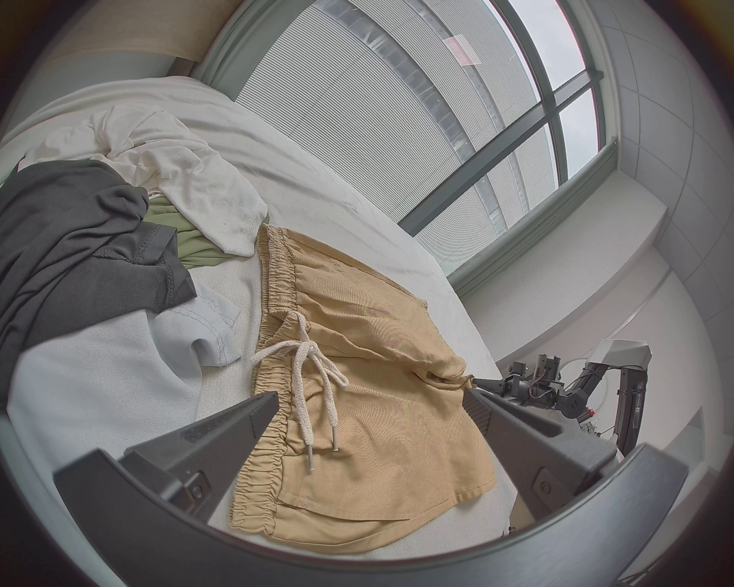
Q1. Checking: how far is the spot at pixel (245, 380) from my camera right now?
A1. 14.0cm

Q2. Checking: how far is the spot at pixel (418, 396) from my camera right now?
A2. 28.7cm

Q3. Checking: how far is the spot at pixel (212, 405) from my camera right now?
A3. 11.0cm

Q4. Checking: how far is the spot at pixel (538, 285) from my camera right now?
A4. 153.9cm

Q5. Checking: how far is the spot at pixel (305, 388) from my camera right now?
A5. 15.7cm

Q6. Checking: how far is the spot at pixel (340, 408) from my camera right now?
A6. 18.2cm

